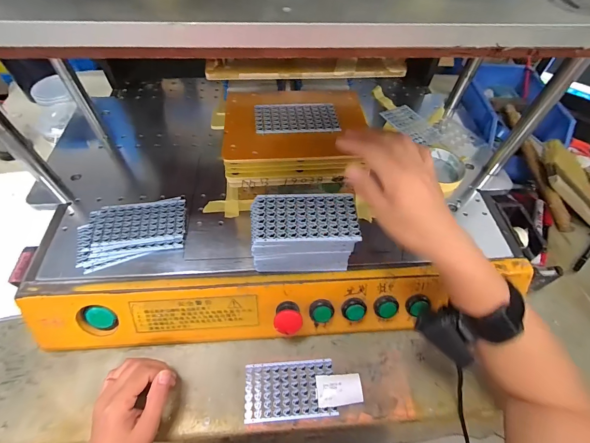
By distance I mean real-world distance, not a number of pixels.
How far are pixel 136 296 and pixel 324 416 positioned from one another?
27.2 centimetres

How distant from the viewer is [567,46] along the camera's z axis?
0.792 ft

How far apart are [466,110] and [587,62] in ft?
0.844

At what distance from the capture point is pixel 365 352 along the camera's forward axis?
418mm

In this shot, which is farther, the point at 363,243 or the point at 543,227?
the point at 543,227

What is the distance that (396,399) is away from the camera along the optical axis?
0.385m

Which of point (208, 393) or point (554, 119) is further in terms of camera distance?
point (554, 119)

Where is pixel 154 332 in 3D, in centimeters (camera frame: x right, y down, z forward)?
(-18.2, 14.2, 39.2)

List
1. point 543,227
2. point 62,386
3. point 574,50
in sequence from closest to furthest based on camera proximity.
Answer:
point 574,50 < point 62,386 < point 543,227

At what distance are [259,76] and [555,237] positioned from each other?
0.571 metres

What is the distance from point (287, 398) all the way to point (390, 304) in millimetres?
177

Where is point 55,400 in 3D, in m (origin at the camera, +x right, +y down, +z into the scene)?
(-0.290, 0.216, 0.367)

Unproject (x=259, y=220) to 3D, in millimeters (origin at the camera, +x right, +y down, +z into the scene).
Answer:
(-40, -1, 339)

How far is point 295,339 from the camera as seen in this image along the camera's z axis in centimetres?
42.4

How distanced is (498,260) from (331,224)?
0.250 metres

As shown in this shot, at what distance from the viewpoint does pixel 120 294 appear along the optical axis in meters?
0.374

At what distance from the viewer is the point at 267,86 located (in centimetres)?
51.6

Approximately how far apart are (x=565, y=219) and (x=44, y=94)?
983 mm

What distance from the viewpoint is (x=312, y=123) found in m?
0.418

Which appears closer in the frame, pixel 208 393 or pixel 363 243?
pixel 208 393

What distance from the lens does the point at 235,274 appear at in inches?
15.25

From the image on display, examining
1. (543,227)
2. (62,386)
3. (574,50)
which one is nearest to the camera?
(574,50)

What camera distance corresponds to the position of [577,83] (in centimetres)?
62.2
